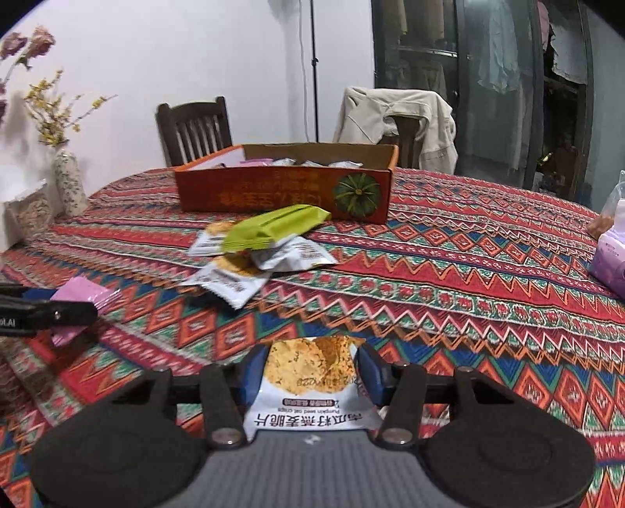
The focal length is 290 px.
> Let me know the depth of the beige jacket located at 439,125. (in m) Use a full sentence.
The beige jacket located at 439,125 has a depth from the camera of 1.003m.
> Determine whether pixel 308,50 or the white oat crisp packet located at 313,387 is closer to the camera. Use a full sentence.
Measured from the camera, the closer of pixel 308,50 and the white oat crisp packet located at 313,387 is the white oat crisp packet located at 313,387.
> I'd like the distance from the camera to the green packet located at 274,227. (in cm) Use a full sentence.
From the lens, the green packet located at 274,227 is about 25.0cm away.
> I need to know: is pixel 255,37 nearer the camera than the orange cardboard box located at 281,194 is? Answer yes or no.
no
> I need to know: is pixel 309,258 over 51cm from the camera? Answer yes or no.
no
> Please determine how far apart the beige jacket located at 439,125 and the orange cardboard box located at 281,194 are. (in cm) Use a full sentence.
Measured in 3D, the distance from the beige jacket located at 439,125 to the orange cardboard box located at 281,194 is 101.3cm.
